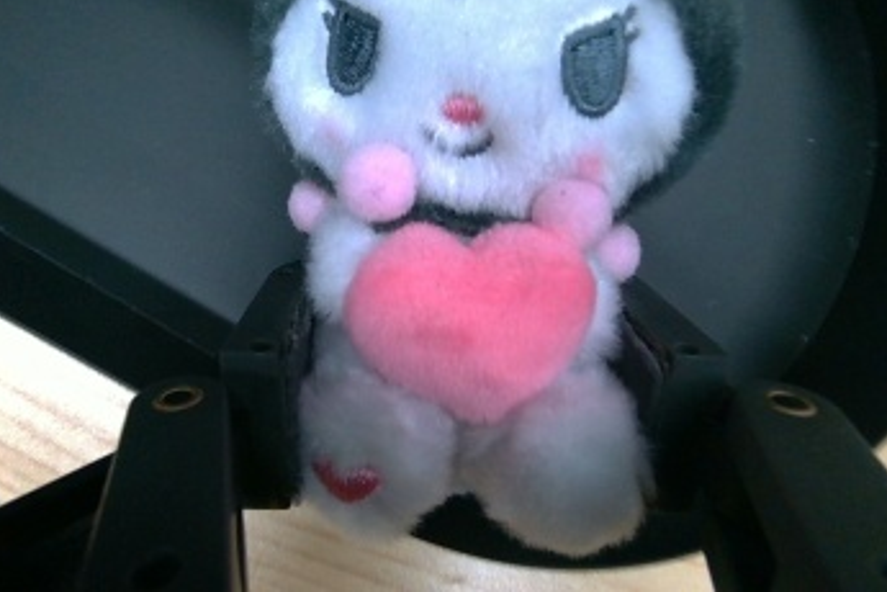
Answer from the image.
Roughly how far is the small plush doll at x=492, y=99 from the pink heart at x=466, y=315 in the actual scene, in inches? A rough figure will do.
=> 1in
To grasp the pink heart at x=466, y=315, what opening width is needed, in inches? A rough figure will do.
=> 1in
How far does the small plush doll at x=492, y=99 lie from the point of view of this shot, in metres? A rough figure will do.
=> 0.06m
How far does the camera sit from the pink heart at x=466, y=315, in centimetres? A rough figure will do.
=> 6cm
